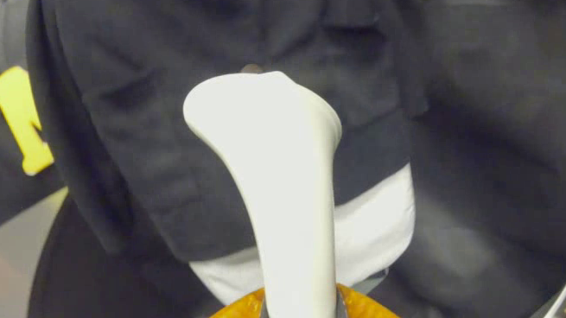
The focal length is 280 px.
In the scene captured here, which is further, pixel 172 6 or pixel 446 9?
pixel 446 9

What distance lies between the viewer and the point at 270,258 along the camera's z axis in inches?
4.55

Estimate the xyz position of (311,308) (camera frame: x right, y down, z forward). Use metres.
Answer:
(0.011, 0.072, 0.100)

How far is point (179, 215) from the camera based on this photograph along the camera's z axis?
265 mm

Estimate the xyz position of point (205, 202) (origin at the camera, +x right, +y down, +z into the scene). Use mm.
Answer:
(-79, 49, 269)

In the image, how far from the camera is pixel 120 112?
0.221m

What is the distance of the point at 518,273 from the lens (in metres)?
0.459

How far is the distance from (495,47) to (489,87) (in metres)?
0.090

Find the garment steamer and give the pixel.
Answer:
(286, 208)

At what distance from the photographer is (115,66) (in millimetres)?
205

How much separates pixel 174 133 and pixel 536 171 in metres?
0.616

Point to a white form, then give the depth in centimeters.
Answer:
[377, 234], 33.6 centimeters

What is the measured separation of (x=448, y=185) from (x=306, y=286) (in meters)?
0.626

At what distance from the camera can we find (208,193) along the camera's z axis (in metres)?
0.269

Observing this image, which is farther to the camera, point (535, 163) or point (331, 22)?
point (535, 163)

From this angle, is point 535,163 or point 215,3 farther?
point 535,163

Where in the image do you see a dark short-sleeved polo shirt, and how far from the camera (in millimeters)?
(161,44), 216 millimeters

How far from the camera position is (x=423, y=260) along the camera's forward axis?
2.220ft

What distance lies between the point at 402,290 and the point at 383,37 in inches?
31.81

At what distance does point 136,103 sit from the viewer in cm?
22.5
